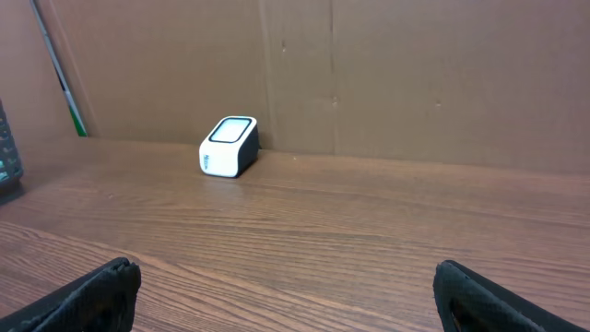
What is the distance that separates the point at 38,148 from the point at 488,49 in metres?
1.122

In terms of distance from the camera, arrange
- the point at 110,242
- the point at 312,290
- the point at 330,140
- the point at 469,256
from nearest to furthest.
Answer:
the point at 312,290 → the point at 469,256 → the point at 110,242 → the point at 330,140

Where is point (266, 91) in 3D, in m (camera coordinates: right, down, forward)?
(-0.056, -0.161, 0.659)

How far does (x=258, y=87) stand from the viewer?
0.663m

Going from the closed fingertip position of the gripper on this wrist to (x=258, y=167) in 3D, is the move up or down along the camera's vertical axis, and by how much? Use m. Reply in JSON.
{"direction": "up", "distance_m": 0.029}

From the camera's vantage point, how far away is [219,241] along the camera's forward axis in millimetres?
412

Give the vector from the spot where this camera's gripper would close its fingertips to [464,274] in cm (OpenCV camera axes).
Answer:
(4.7, -0.5, -1.4)

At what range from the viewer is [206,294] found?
0.329 meters

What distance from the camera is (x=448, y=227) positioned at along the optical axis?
405 mm

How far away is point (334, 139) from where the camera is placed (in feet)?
2.123

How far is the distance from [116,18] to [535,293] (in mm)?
949

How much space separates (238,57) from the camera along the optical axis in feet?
2.142

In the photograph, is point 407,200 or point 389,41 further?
point 389,41

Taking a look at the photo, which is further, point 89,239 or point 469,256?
point 89,239

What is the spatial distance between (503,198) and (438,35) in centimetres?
28.6

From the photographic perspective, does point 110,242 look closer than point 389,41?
Yes

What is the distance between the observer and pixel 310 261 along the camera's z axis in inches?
14.35

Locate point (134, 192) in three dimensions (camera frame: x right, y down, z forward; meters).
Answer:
(-0.300, 0.052, 0.564)

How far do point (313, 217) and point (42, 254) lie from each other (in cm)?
38.4

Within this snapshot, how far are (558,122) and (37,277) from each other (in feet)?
2.617

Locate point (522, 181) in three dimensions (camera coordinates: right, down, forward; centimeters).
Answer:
(38.8, 2.8, 50.0)

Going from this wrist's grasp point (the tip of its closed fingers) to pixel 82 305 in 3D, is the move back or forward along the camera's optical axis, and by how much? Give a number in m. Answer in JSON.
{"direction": "back", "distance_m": 0.027}

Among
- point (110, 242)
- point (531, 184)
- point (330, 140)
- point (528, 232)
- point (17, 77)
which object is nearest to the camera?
point (528, 232)

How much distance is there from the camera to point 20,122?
2.863ft

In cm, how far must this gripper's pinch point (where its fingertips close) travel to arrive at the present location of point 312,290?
25.1

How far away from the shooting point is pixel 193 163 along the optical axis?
0.671 m

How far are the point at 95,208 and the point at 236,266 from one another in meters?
0.317
